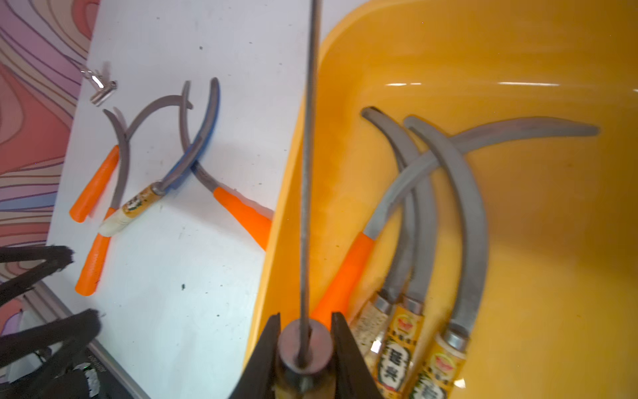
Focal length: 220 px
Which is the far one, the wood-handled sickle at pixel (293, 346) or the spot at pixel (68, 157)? the spot at pixel (68, 157)
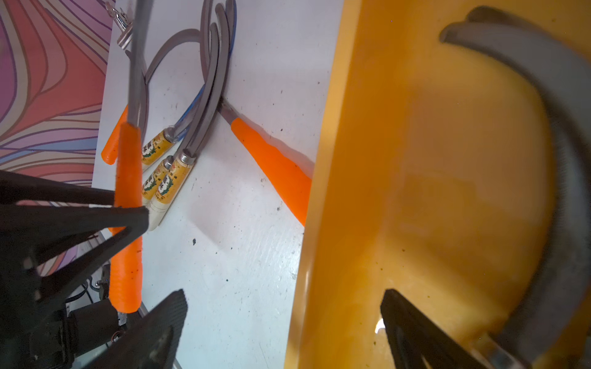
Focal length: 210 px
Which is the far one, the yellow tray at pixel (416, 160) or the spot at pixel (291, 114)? the spot at pixel (291, 114)
